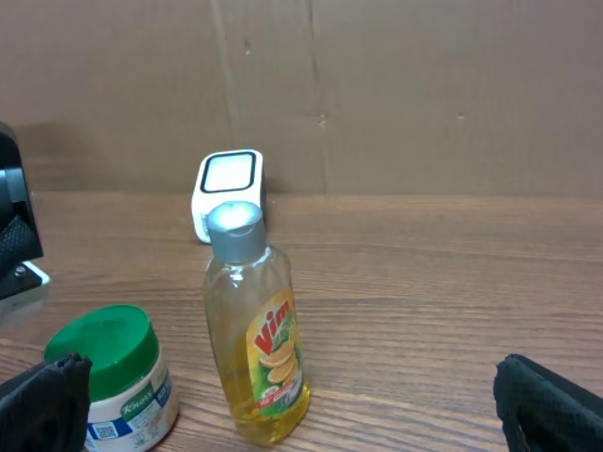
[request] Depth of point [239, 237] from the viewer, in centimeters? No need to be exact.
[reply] 21 cm
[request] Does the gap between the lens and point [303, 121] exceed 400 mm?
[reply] yes
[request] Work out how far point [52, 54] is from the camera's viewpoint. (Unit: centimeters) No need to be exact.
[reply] 67 cm
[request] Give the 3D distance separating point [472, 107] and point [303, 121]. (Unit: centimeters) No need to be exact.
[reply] 23 cm
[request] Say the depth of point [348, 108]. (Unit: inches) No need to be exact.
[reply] 23 in
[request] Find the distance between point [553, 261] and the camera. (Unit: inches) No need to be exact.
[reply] 17 in
